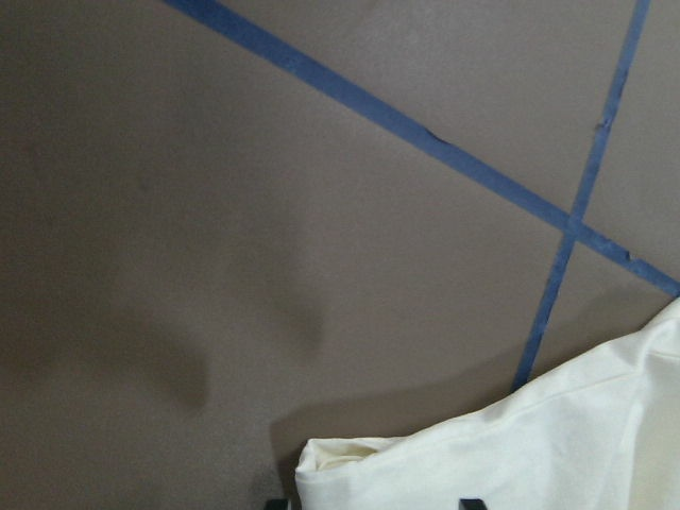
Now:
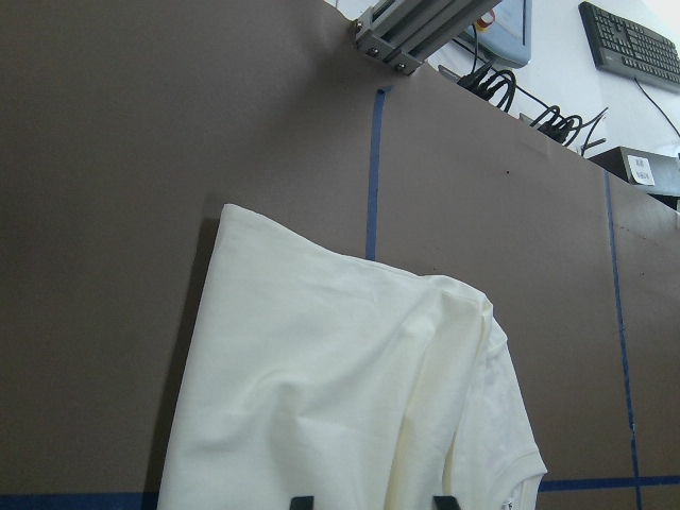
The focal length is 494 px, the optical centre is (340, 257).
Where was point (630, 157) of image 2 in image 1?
out of view
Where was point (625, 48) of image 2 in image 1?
out of view
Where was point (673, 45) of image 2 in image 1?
out of view
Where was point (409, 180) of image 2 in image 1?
out of view
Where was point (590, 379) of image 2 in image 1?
out of view
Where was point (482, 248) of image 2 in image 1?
out of view
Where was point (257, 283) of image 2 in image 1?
out of view
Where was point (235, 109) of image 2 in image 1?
out of view
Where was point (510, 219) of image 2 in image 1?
out of view
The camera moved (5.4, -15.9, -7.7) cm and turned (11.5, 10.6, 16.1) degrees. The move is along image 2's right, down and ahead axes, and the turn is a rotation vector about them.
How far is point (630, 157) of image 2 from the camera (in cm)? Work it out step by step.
Same point in image 1: out of view, so can't triangulate
Depth by eye ≈ 83.6 cm
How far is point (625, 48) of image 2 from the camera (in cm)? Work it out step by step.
Same point in image 1: out of view, so can't triangulate
Depth by eye ≈ 106.2 cm
